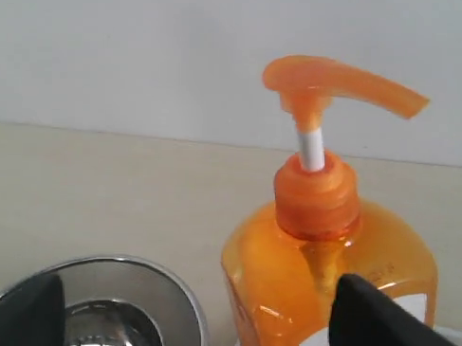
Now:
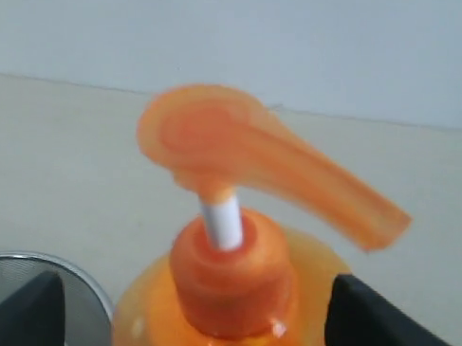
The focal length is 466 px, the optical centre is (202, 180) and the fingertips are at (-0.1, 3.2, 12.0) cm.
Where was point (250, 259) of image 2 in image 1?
[329, 177]
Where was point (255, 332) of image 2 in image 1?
[329, 235]
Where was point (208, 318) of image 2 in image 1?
[297, 221]
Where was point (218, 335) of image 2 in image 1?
[303, 234]
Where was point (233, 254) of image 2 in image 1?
[318, 173]
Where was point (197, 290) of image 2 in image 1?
[292, 199]
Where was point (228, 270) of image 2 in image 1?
[314, 184]
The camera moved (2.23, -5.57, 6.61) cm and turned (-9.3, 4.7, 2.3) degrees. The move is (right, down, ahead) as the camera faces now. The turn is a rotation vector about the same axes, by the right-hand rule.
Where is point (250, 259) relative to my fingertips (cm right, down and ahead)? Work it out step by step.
Same point in image 1: (329, 177)
Lens distortion: small
Corrected for the turn = (329, 177) rotated by (9.3, -4.7, -2.3) degrees = (289, 97)
Parallax in y = 97 - 259 = -162 px
Pixels from centre = 97 - 180 = -83 px
Depth = (focal length * move down - pixels from centre * move ahead) / parallax = (466 * (-5.57) - (-83) * 6.61) / (-162) = (-2595.62 - (-548.63)) / (-162) = -2046.99 / (-162) = 12.6 cm
Right of the camera = (x - centre x) * depth / focal length = (250 - 202) * 12.6 / 466 = 1.3 cm
Down from the camera = (y - centre y) * depth / focal length = (259 - 180) * 12.6 / 466 = 2.1 cm
Offset = (right, down, depth) - fingertips = (1.3, 2.1, 12.6) - (-0.1, 3.2, 12.0) = (1.4, -1.1, 0.6) cm
Between the fingers? maybe
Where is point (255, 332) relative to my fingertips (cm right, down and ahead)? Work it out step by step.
Same point in image 1: (329, 235)
Lens distortion: small
Corrected for the turn = (329, 235) rotated by (9.3, -4.7, -2.3) degrees = (289, 154)
Parallax in y = 154 - 332 = -178 px
Pixels from centre = 154 - 180 = -26 px
Depth = (focal length * move down - pixels from centre * move ahead) / parallax = (466 * (-5.57) - (-26) * 6.61) / (-178) = (-2595.62 - (-171.86)) / (-178) = -2423.76 / (-178) = 13.6 cm
Right of the camera = (x - centre x) * depth / focal length = (255 - 202) * 13.6 / 466 = 1.5 cm
Down from the camera = (y - centre y) * depth / focal length = (332 - 180) * 13.6 / 466 = 4.4 cm
Offset = (right, down, depth) - fingertips = (1.5, 4.4, 13.6) - (-0.1, 3.2, 12.0) = (1.6, 1.2, 1.6) cm
Between the fingers? maybe
